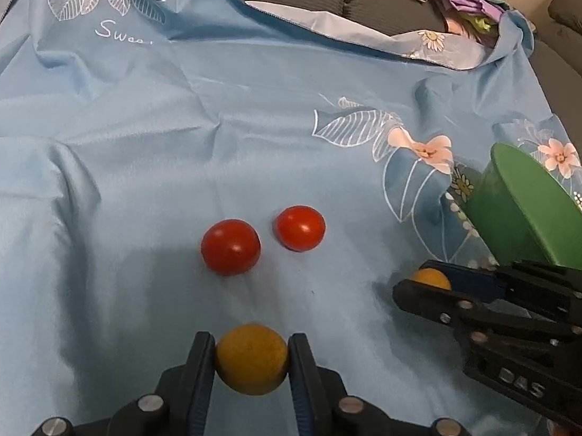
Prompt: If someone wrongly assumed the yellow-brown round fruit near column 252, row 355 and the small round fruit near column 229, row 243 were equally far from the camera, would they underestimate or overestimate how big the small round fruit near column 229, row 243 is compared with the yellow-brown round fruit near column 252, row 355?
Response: Underestimate.

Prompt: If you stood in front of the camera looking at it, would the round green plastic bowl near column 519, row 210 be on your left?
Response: Yes.

